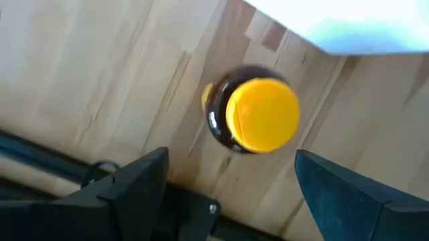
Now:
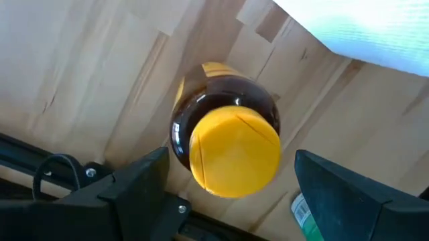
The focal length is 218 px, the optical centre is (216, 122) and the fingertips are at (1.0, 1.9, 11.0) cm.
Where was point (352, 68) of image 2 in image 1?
[348, 68]
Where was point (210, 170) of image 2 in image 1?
[246, 124]
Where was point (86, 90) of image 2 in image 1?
[124, 105]
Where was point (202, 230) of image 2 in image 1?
[235, 232]
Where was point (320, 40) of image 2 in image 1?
[316, 43]
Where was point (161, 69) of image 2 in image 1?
[186, 83]
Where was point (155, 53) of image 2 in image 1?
[180, 70]
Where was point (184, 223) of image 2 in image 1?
[215, 226]
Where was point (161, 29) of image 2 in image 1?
[185, 49]
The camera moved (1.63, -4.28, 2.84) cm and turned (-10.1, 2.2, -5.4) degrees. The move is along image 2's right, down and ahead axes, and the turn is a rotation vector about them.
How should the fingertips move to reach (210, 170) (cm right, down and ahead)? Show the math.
Match in image 1: (246, 124)
Lens distortion: small
Without the rotation = (246, 124) rotated by (10.1, -2.2, 5.4) degrees = (239, 88)
Parallax in y = 88 - 170 = -82 px
Pixels from centre = 88 - 122 = -34 px
Depth = (focal length × move down - pixels from centre × move ahead) / parallax = (218 × (-4.28) - (-34) × 2.84) / (-82) = (-933.04 - (-96.56)) / (-82) = -836.48 / (-82) = 10.2 cm
Right of the camera = (x - centre x) × depth / focal length = (210 - 216) × 10.2 / 218 = -0.3 cm
Down from the camera = (y - centre y) × depth / focal length = (170 - 122) × 10.2 / 218 = 2.2 cm
From the fingertips = (right, down, depth) - fingertips = (-0.3, 2.2, 10.2) - (1.0, 1.9, 11.0) = (-1.3, 0.3, -0.8) cm
Between the fingers? yes
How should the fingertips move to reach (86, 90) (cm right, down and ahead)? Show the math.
Match in image 1: (124, 105)
Lens distortion: small
Without the rotation = (124, 105) rotated by (10.1, -2.2, 5.4) degrees = (115, 55)
Parallax in y = 55 - 90 = -35 px
Pixels from centre = 55 - 122 = -67 px
Depth = (focal length × move down - pixels from centre × move ahead) / parallax = (218 × (-4.28) - (-67) × 2.84) / (-35) = (-933.04 - (-190.28)) / (-35) = -742.76 / (-35) = 21.2 cm
Right of the camera = (x - centre x) × depth / focal length = (86 - 216) × 21.2 / 218 = -12.6 cm
Down from the camera = (y - centre y) × depth / focal length = (90 - 122) × 21.2 / 218 = -3.1 cm
From the fingertips = (right, down, depth) - fingertips = (-12.6, -3.1, 21.2) - (1.0, 1.9, 11.0) = (-13.6, -5.0, 10.2) cm
Between the fingers? no
